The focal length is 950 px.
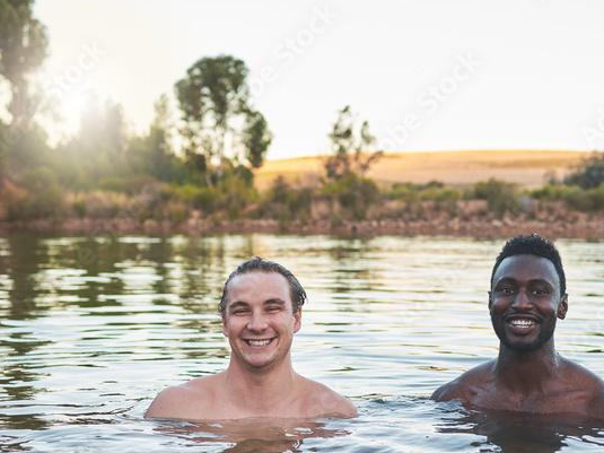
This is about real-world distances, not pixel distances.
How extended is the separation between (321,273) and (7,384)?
13.0 metres

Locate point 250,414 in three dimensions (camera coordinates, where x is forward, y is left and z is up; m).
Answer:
(6.40, 0.35, -1.26)

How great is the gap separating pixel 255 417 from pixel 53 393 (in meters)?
2.06

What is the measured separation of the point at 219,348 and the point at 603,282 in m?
10.7

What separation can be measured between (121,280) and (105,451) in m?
13.3

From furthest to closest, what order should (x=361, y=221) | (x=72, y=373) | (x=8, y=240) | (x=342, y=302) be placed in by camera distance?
(x=361, y=221), (x=8, y=240), (x=342, y=302), (x=72, y=373)

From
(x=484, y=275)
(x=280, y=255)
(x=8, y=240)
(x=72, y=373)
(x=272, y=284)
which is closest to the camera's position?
(x=272, y=284)

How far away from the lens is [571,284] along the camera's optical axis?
18.4 m

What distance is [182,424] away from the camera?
636 centimetres

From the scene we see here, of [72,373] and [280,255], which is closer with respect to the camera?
[72,373]

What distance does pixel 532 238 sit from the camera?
654 centimetres

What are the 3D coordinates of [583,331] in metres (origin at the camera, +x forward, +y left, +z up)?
(11.73, -3.50, -1.31)

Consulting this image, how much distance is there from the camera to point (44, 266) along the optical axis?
73.0 ft

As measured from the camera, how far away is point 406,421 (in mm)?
6507

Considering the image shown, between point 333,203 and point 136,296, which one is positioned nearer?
point 136,296

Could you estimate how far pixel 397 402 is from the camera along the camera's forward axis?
722 cm

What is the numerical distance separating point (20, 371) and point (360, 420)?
3523 millimetres

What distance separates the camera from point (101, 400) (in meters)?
7.31

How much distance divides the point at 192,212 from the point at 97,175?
2332 centimetres

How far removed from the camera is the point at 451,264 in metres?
23.7

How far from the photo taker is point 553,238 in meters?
41.8

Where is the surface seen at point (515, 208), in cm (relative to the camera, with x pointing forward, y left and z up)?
(5550, -1248, 105)

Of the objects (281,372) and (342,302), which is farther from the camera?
(342,302)
